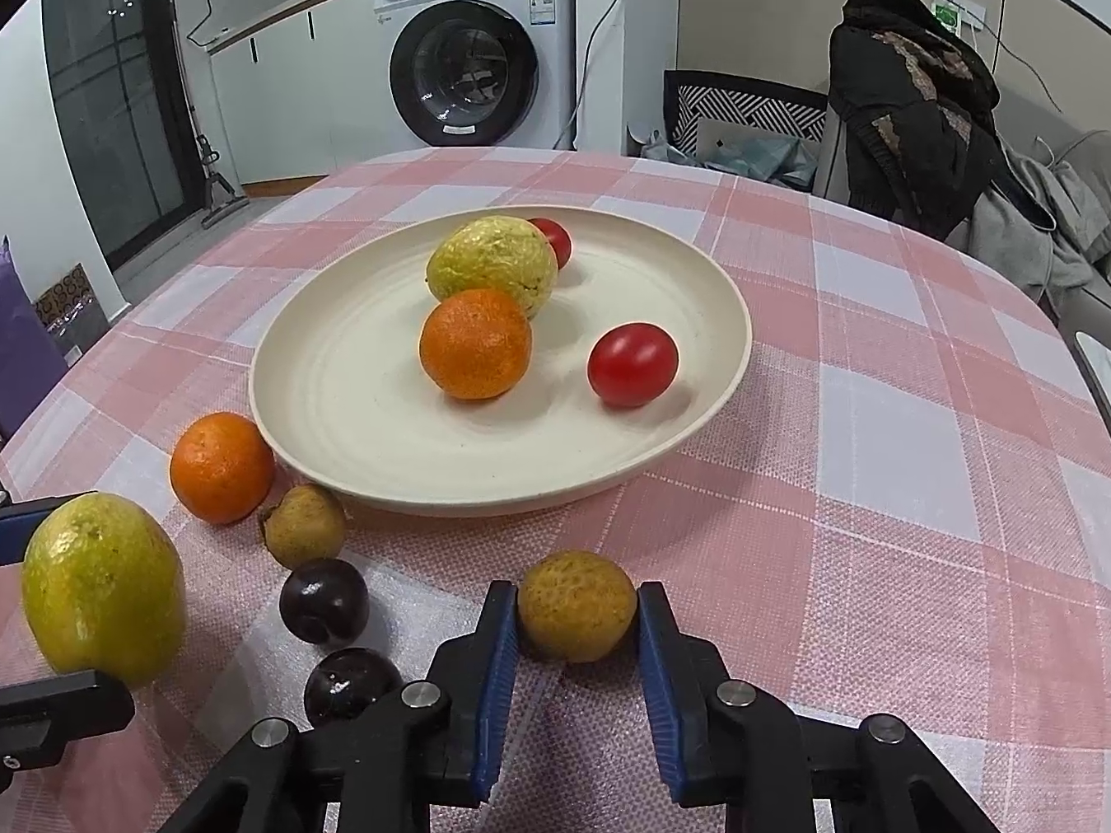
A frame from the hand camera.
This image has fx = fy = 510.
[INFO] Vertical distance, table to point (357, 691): 21 mm.
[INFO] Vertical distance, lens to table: 127 mm.
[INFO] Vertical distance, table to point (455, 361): 26 mm.
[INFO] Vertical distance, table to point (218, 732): 0 mm.
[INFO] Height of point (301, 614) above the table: 17 mm.
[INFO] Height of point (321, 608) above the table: 18 mm.
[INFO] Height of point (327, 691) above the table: 21 mm.
